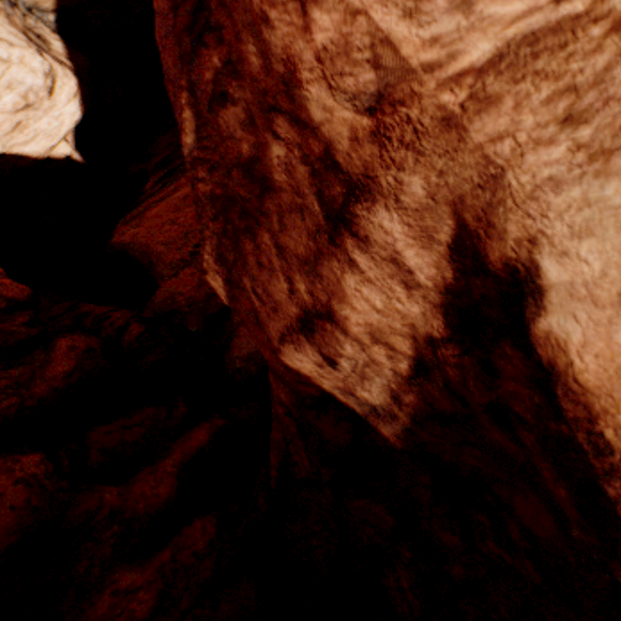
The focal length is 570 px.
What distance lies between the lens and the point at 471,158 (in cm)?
403

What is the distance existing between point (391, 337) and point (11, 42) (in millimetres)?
11287

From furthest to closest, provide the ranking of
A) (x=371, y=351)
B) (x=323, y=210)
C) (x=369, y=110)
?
1. (x=371, y=351)
2. (x=323, y=210)
3. (x=369, y=110)

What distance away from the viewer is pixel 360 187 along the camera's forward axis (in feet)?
16.1

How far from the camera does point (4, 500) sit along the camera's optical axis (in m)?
8.91

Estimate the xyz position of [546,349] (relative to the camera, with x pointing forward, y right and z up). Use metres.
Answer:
(4.26, 1.82, -0.30)

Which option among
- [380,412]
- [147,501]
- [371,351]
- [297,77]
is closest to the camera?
[297,77]

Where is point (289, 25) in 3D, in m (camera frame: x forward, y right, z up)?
(4.61, -0.19, 2.41)

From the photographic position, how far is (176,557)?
978cm

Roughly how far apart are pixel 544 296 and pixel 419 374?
208 cm

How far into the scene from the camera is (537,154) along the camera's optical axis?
380 centimetres

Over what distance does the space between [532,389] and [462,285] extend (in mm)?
1025

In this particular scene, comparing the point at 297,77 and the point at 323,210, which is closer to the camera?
the point at 297,77

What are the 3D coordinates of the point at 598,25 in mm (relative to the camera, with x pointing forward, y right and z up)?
(3656, 2118, 2087)

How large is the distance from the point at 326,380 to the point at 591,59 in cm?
479

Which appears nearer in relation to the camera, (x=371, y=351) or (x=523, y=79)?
(x=523, y=79)

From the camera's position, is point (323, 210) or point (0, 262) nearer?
point (323, 210)

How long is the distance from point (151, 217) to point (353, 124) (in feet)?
39.5

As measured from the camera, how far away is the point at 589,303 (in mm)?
3950

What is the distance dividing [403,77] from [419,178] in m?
0.82

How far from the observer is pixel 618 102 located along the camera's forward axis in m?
3.63

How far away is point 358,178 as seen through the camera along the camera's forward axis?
4852mm

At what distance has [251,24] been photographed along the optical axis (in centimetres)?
503
